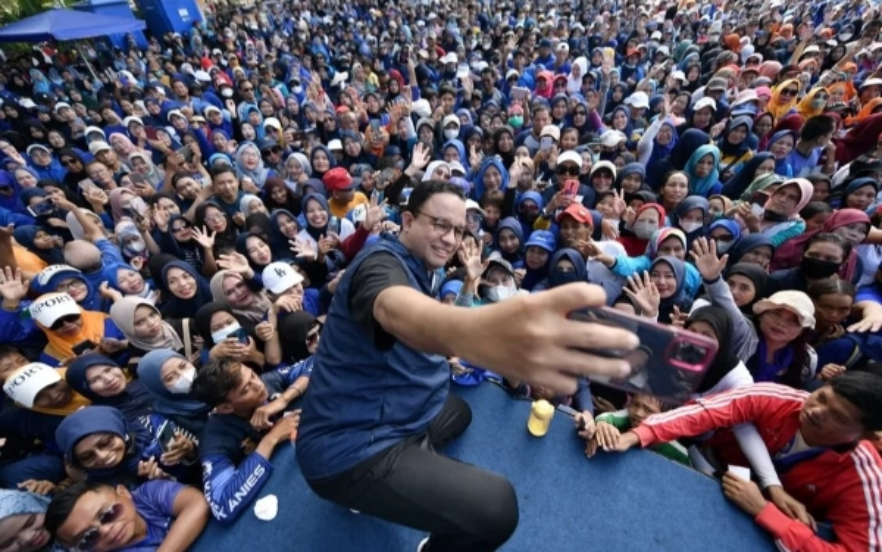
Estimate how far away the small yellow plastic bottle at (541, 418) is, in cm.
229.5
